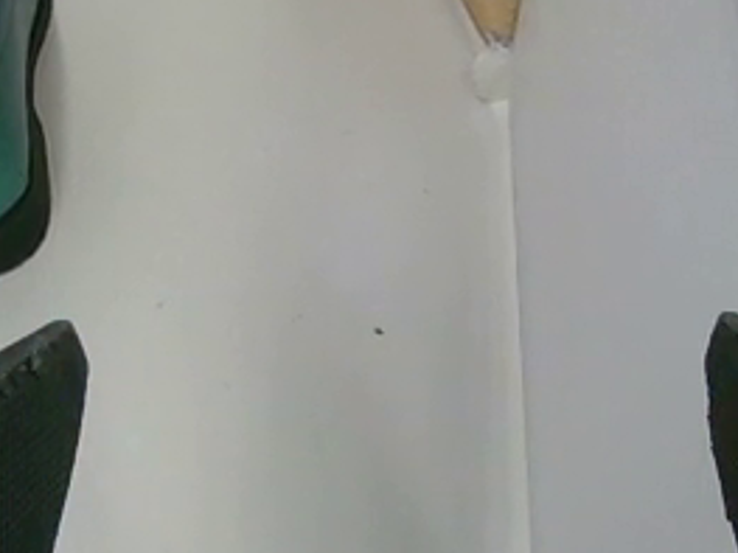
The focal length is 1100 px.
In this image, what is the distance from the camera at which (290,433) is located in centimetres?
49.8

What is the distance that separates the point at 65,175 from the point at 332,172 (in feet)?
0.440

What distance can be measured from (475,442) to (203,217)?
0.173 meters

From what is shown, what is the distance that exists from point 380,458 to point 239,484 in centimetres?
6.2

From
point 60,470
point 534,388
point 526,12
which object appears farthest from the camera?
point 526,12

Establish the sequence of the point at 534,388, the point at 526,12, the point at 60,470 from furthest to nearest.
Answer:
the point at 526,12, the point at 534,388, the point at 60,470

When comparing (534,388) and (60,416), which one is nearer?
(60,416)

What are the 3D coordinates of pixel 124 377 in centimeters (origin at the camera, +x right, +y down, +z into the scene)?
(-11.1, 4.5, 50.8)

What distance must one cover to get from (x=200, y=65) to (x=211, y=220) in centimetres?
9.6

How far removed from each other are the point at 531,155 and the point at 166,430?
203 millimetres

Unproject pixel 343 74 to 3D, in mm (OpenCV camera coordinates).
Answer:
(-14, -109, 588)

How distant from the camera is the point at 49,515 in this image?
135 mm

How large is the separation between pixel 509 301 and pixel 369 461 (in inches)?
4.06

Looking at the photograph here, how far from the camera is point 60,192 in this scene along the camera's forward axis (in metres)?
0.551

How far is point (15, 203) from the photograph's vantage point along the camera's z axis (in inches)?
20.01

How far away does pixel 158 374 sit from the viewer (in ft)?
1.671

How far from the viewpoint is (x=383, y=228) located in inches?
21.47

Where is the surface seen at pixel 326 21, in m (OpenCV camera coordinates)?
(-0.023, -0.142, 0.604)

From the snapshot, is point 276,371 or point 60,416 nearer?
point 60,416

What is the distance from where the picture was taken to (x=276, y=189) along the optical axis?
1.819ft

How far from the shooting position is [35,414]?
131mm

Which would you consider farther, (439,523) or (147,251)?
(147,251)

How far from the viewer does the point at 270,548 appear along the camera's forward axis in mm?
475
